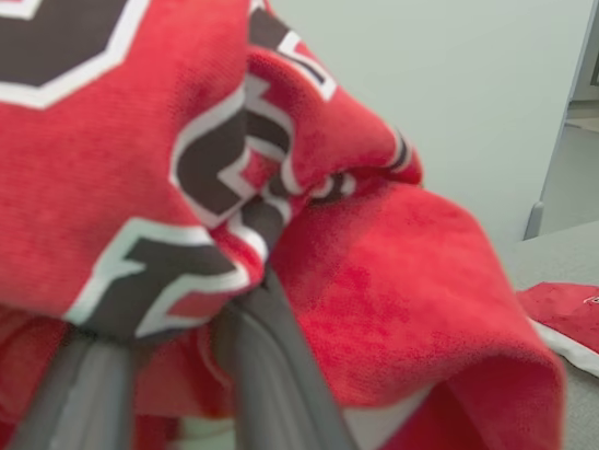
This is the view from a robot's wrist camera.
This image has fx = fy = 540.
1. Which of the spot at pixel 598,58 and the spot at pixel 148,35 is at the greater distance from the camera?
1: the spot at pixel 598,58 2: the spot at pixel 148,35
1: the spot at pixel 598,58
2. Say how far the spot at pixel 148,35 is from the spot at pixel 216,25.
0.9 centimetres
3. Which is the closer of the two, the spot at pixel 511,6 or the spot at pixel 216,25?
1: the spot at pixel 216,25 2: the spot at pixel 511,6
1: the spot at pixel 216,25
4. Straight-line distance, the spot at pixel 598,58 to the spot at pixel 485,19?
1: 430.7 centimetres 2: 265.6 centimetres 3: 698.2 centimetres 4: 163.8 centimetres
1: 430.7 centimetres
5. If you measured from the camera, would the spot at pixel 485,19 or the spot at pixel 543,138 be closer?
1: the spot at pixel 543,138 2: the spot at pixel 485,19
2: the spot at pixel 485,19
6. Tell me the distance between the camera and the spot at pixel 486,25.
1: 71.2 centimetres 2: 111.8 centimetres
2: 111.8 centimetres
